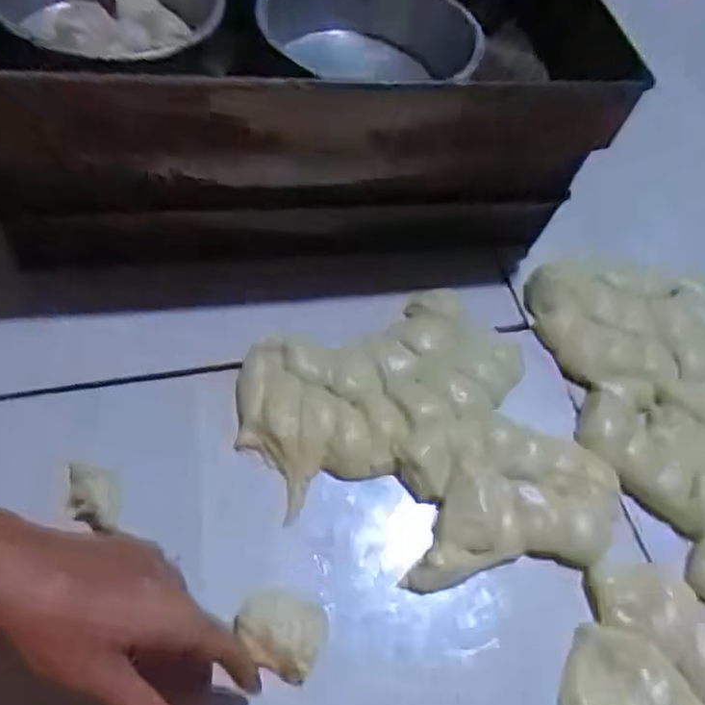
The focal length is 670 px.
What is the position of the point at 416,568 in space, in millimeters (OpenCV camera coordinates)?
(41, 142, 433)

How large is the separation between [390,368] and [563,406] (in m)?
0.145

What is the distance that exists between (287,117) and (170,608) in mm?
298

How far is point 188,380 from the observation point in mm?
484

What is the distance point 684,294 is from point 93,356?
0.492m

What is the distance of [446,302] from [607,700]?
1.004ft

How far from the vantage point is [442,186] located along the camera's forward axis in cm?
52.4

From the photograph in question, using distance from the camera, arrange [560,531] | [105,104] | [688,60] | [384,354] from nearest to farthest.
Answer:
[105,104]
[560,531]
[384,354]
[688,60]

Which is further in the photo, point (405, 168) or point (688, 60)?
point (688, 60)

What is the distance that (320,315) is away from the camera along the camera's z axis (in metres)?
0.536

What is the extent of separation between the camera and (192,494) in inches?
18.21

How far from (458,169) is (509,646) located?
1.096ft

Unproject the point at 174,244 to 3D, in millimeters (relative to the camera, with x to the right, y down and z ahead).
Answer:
(-139, -82, 514)

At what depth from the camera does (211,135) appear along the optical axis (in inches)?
17.13

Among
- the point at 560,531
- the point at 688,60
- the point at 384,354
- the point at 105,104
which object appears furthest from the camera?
the point at 688,60

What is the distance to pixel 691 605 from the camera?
45.3 centimetres

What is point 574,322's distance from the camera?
1.872ft

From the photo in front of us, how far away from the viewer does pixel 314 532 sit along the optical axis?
44.1 centimetres

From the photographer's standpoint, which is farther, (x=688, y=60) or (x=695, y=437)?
(x=688, y=60)

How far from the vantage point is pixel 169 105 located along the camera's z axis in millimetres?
408

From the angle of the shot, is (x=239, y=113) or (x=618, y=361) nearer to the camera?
(x=239, y=113)

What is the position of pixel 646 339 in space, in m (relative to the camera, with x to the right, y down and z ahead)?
(0.236, -0.009, 0.560)

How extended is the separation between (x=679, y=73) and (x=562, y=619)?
2.926 ft
